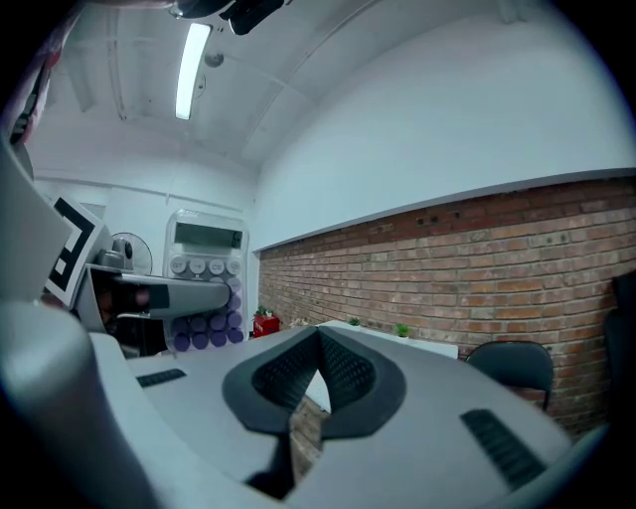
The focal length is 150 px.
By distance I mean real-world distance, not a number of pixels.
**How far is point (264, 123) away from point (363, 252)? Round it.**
221 centimeters

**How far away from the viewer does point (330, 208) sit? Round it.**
102 centimeters

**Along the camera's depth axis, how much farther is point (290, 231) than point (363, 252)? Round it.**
45 centimeters

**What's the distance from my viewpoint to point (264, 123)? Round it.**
166 centimeters

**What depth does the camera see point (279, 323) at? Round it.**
166 centimeters

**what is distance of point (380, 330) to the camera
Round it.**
79 centimeters

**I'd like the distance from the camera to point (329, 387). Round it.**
8 centimeters

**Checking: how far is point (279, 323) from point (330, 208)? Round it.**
143 centimeters

